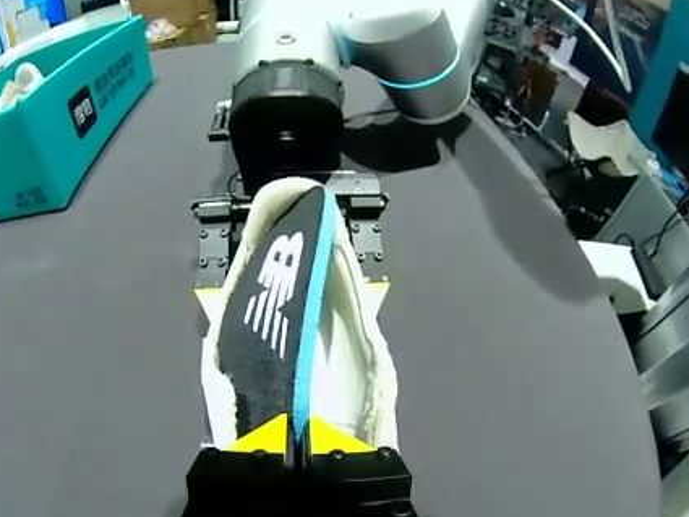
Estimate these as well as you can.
Query: Is the insole at pixel (279, 295) less than 20cm from the camera?
(A) No (B) Yes
Result: (B) Yes
Query: Is pixel (571, 117) less than 100cm from the camera?
(A) No (B) Yes
Result: (A) No
Query: Is pixel (171, 324) less than 16cm from the camera?
(A) No (B) Yes
Result: (A) No
